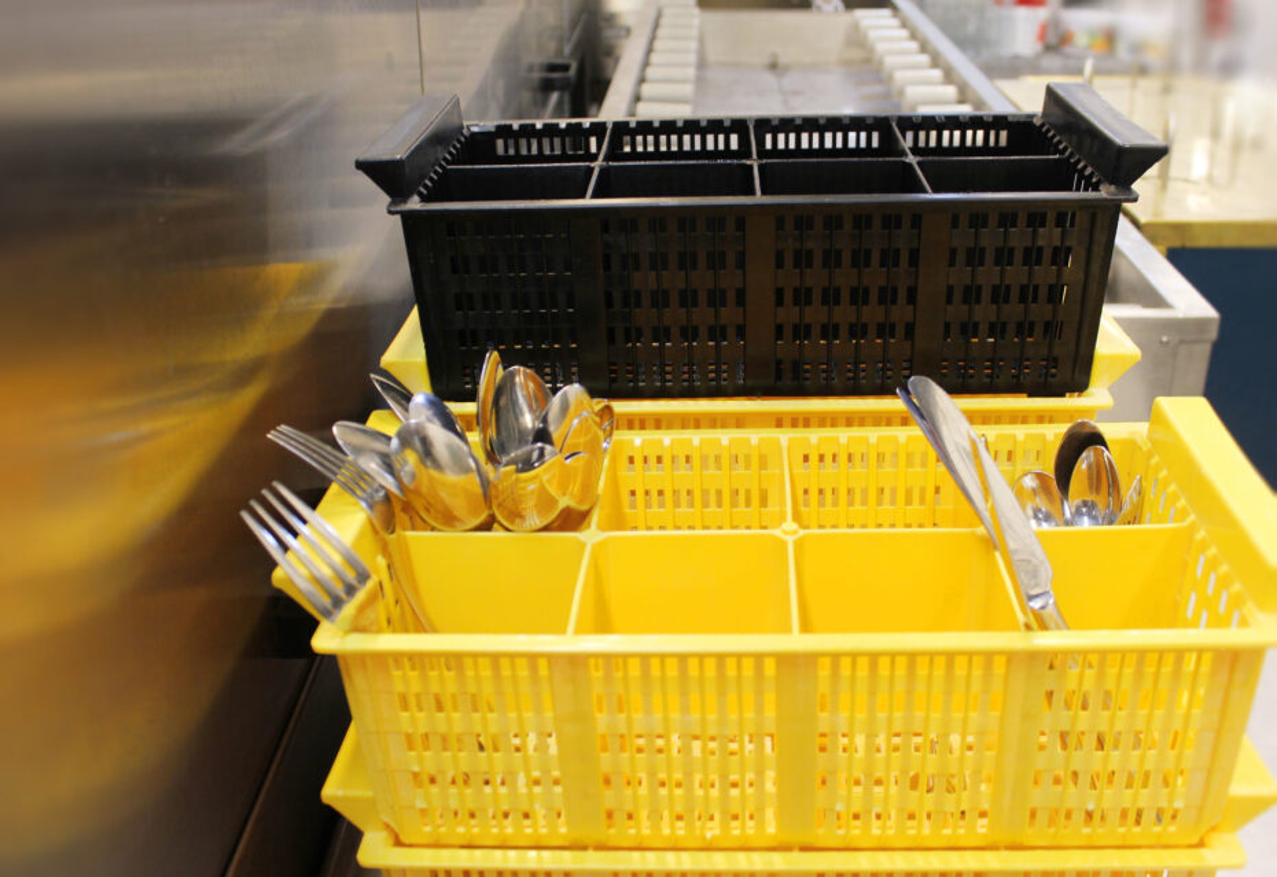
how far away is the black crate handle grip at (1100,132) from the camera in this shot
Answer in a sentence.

I'd estimate 91.3 cm.

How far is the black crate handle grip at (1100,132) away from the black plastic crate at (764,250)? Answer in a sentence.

That's roughly 19.6 cm.

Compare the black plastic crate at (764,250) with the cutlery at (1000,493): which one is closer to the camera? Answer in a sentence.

The closer one is the cutlery.

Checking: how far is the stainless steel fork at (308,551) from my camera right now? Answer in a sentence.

The depth is 77.2 cm.

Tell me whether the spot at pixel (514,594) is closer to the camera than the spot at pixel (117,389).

No.

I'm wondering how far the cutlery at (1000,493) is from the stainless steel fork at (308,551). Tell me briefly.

About 32.8 cm, straight-line.

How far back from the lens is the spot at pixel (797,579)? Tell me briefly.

Roughly 82.7 cm.

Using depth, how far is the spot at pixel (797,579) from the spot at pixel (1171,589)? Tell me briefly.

About 19.0 cm, straight-line.

